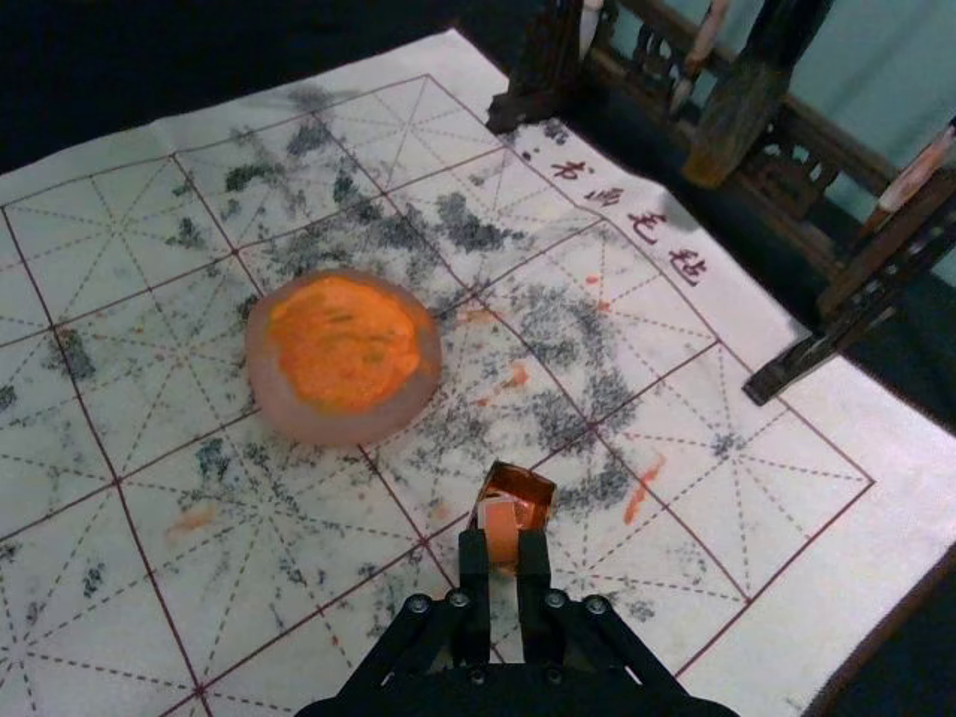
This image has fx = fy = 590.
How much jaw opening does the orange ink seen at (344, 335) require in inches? 2.7 in
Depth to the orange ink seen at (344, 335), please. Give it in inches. 11.6 in
